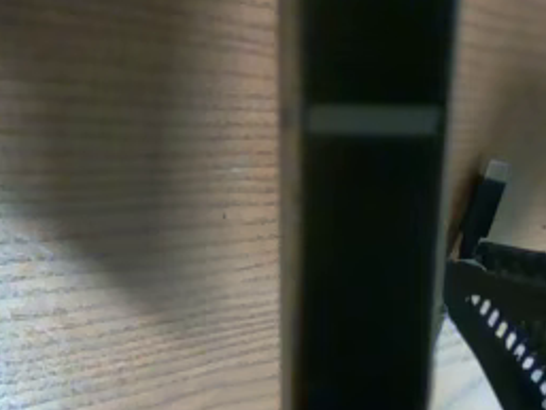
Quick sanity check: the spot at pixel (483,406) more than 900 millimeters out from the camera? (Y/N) N
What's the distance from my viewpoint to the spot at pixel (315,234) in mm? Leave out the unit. 52
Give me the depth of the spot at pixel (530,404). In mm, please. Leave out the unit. 221
